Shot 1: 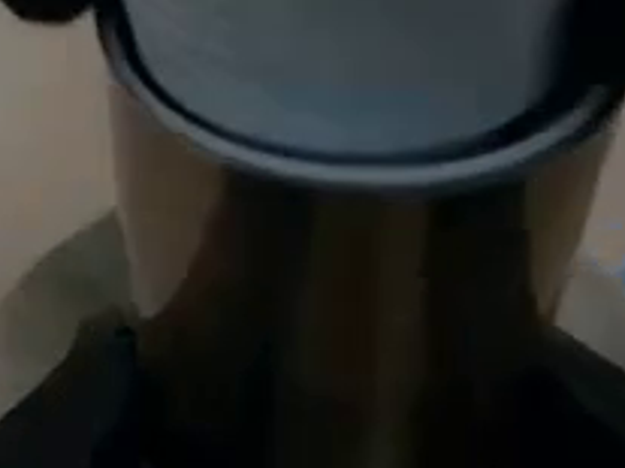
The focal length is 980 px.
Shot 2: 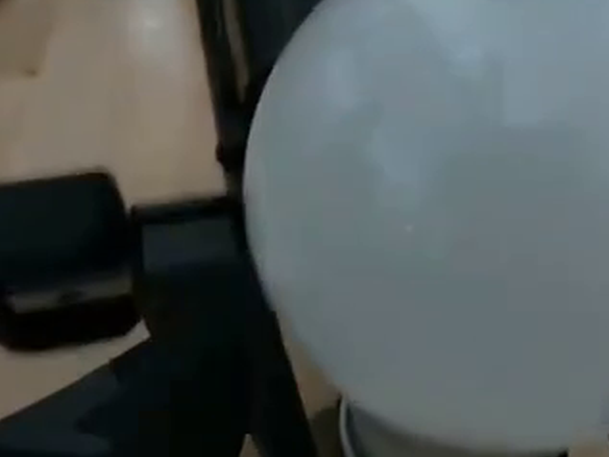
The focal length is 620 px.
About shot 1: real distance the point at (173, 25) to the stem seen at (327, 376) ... 0.03 m.
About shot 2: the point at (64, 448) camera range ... 0.06 m.
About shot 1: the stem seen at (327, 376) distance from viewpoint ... 0.08 m.
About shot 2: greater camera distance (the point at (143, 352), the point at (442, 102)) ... The point at (143, 352).
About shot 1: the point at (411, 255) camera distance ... 0.07 m.
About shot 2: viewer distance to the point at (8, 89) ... 0.38 m.
